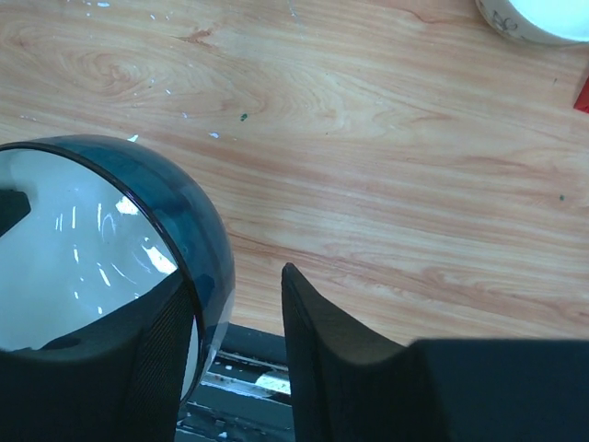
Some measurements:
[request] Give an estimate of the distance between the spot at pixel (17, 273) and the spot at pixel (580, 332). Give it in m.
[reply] 0.367 m.
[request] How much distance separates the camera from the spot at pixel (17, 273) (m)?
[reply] 0.153 m.
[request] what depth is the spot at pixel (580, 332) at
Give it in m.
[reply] 0.314 m.
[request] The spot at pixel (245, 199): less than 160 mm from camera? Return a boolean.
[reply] False
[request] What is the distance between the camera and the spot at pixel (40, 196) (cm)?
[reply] 15.3 cm.
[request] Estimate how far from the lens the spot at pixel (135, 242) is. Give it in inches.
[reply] 6.6 in.
